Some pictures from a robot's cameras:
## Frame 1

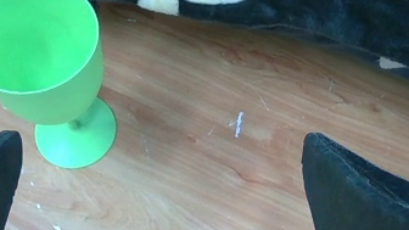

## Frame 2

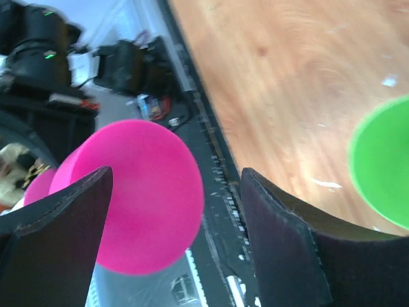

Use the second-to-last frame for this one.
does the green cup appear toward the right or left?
Left
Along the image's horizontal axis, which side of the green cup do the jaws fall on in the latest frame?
Left
